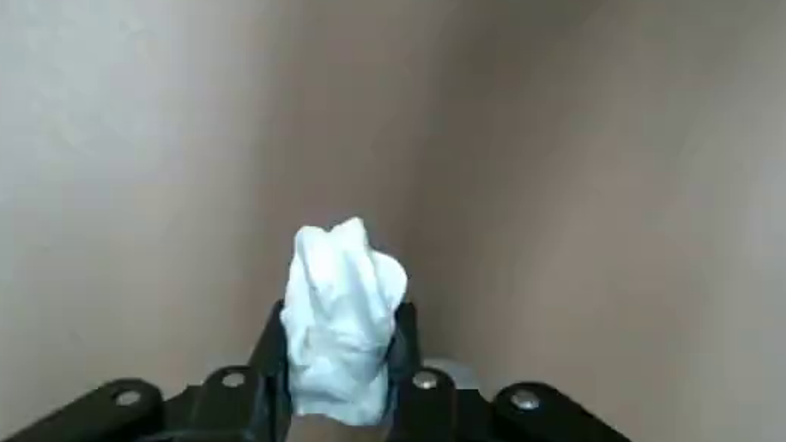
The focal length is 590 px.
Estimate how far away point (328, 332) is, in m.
0.138
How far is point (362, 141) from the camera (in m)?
0.312
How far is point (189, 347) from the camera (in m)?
0.341
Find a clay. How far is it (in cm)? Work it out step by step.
Location: (343, 325)
Edges: (323, 414), (358, 218)
Span in pixels = sqrt((358 - 323)**2 + (414 - 218)**2) = 199 px
Actual span ~ 4.8 cm
Distance = focal length * actual span / span in pixels = 590 * 4.8 / 199 = 14.2 cm
